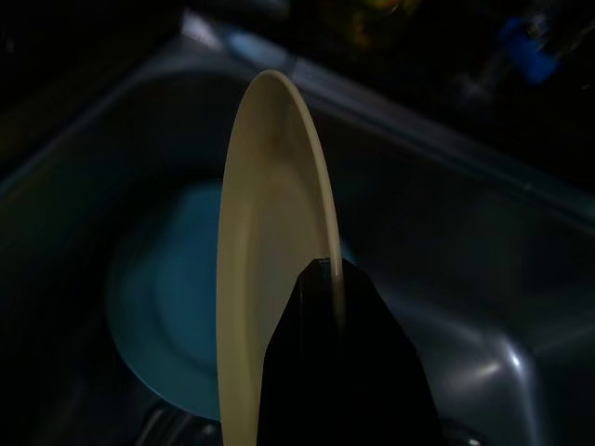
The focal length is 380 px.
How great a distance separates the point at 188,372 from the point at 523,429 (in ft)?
1.07

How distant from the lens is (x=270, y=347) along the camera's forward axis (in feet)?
0.25

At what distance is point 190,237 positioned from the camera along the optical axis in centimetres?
33.4

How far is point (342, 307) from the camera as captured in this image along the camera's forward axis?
0.08 meters

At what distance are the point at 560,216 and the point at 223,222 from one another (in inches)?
10.20

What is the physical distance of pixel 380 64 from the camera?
0.30m

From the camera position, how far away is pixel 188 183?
13.83 inches

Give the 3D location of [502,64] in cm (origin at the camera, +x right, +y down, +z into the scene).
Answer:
(15.9, -11.7, 28.8)

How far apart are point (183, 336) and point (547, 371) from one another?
0.35 metres

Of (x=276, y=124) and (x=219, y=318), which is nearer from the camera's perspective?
(x=276, y=124)

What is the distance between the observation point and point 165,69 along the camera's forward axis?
0.26 meters

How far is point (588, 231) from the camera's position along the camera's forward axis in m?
0.29

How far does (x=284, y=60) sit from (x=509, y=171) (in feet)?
0.65

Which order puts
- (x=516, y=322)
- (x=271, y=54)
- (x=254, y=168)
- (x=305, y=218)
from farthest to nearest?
(x=516, y=322)
(x=271, y=54)
(x=254, y=168)
(x=305, y=218)

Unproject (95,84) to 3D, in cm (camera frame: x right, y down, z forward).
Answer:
(-11.9, -7.8, 22.2)

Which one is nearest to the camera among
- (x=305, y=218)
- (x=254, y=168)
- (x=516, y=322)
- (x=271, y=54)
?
(x=305, y=218)

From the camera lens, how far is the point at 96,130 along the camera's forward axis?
23.4 cm

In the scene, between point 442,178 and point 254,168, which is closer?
point 254,168

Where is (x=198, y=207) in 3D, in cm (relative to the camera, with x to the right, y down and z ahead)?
(-9.0, -0.8, 34.4)

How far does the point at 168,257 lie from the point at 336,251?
0.27 meters

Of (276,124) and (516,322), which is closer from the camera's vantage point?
(276,124)

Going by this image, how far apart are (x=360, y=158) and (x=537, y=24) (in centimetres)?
15.0

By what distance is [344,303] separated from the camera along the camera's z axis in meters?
0.08
